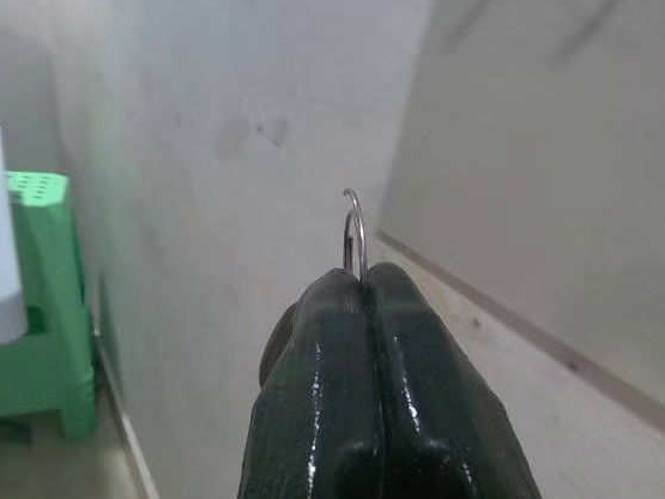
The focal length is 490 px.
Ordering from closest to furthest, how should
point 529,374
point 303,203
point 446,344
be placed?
point 446,344
point 529,374
point 303,203

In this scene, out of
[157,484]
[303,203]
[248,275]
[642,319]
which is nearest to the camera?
[642,319]

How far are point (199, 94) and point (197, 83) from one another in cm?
1.2

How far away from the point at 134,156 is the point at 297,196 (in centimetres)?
56.1

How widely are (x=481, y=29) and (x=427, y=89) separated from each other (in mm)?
43

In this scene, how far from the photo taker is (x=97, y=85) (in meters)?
1.004

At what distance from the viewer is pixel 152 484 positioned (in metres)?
0.949

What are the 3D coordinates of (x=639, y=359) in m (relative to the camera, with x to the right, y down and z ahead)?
(0.121, 0.043, 0.195)

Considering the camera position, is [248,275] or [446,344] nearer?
[446,344]

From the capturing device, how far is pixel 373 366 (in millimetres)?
68

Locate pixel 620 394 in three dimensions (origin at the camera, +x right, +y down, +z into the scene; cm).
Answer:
(11.9, 6.0, 20.3)

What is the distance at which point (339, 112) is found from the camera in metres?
0.336

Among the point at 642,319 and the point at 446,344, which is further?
the point at 642,319

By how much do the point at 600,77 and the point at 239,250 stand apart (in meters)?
0.378

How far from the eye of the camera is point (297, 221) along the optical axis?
400mm

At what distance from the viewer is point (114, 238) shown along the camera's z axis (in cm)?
102.0

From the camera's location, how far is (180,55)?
1.910ft

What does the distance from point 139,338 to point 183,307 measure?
0.961 ft

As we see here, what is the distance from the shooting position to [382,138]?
0.996 feet

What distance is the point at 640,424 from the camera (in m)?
0.198

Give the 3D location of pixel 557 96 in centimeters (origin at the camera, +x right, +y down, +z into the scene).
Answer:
(9.4, -6.4, 20.7)

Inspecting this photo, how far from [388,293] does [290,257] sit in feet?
1.104

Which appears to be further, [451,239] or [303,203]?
[303,203]
